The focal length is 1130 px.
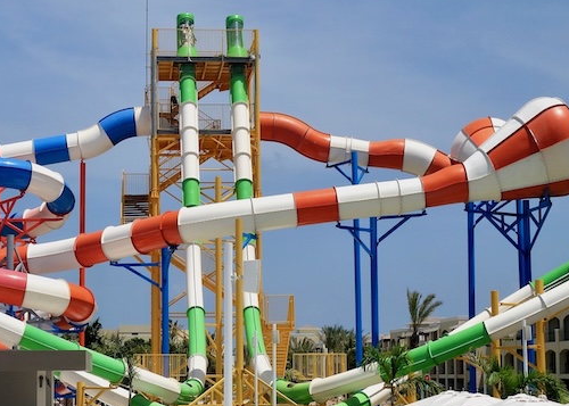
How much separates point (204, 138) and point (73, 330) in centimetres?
881

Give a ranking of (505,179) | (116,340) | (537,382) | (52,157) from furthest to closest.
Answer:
1. (116,340)
2. (52,157)
3. (505,179)
4. (537,382)

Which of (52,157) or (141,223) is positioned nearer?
(141,223)

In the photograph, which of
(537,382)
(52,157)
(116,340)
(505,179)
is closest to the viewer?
(537,382)

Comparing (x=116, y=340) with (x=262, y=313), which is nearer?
(x=262, y=313)

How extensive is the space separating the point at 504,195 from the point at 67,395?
61.3ft

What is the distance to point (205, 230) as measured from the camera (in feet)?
110

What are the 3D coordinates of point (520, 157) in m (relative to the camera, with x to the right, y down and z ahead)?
(7.10, -1.37, 33.99)

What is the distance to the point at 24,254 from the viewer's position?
37.7 m

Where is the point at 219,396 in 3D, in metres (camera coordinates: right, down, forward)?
(-1.95, 5.75, 33.50)

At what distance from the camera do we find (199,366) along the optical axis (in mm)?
33949

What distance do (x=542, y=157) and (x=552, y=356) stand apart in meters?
37.9

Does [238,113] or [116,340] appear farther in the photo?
[116,340]

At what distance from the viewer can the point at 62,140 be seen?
41492 mm

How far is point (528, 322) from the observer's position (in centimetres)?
3267

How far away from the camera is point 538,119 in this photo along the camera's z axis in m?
33.7

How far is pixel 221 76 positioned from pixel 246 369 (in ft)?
35.9

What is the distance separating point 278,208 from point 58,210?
11.2 meters

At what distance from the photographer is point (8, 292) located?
34265 millimetres

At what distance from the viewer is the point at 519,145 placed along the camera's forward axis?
33.9 meters

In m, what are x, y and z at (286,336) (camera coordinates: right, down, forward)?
(0.06, 4.62, 39.14)

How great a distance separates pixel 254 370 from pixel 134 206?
10.2 metres

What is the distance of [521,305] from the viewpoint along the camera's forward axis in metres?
33.2
